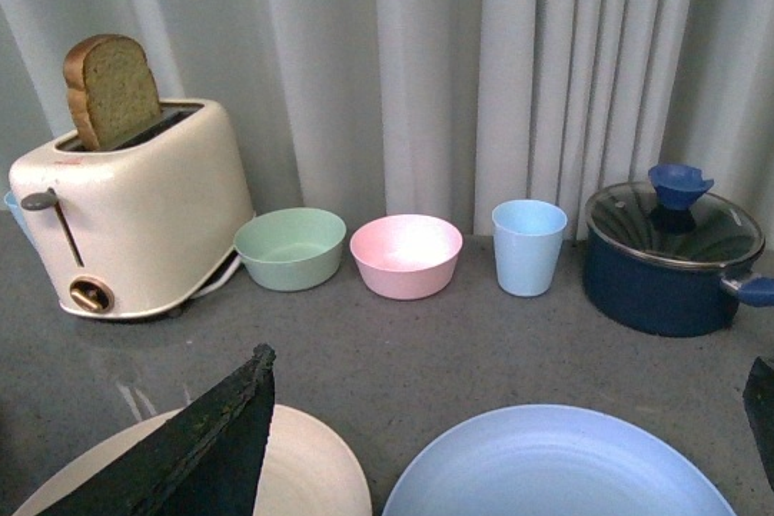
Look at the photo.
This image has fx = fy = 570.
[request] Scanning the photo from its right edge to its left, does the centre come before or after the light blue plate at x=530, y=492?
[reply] after
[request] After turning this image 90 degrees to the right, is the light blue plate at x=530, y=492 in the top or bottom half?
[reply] bottom
